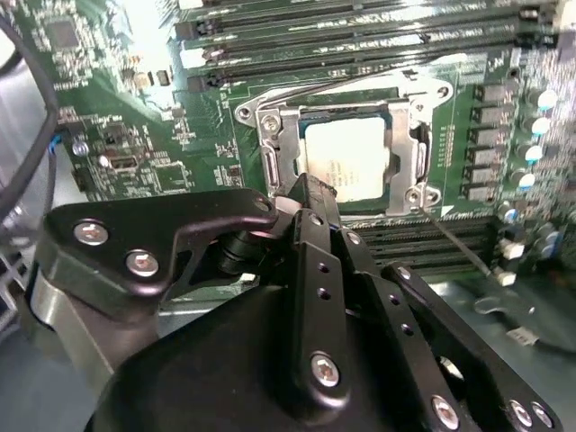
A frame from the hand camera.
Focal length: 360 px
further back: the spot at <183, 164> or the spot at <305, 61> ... The spot at <183, 164>.
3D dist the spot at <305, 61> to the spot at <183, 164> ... 3.2 inches.
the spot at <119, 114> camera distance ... 6.9 inches.
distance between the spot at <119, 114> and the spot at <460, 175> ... 7.0 inches.
